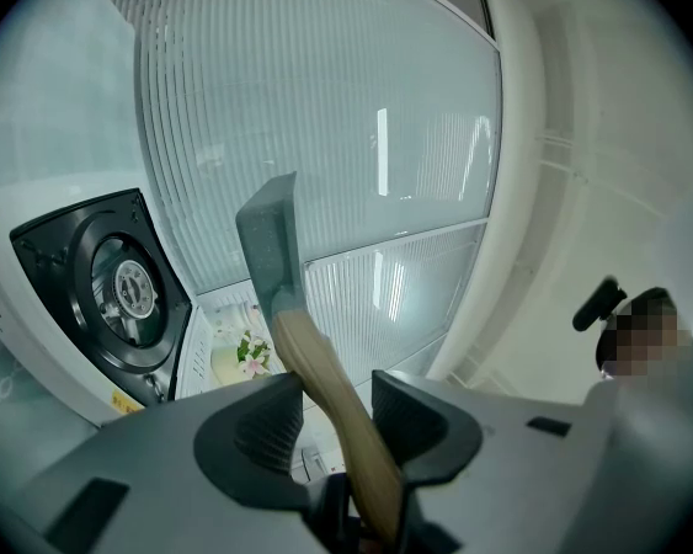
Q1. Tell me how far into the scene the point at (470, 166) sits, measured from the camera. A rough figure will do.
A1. 77 centimeters.

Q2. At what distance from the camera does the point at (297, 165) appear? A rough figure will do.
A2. 46 centimeters.

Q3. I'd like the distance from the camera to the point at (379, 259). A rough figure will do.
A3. 76 centimeters.

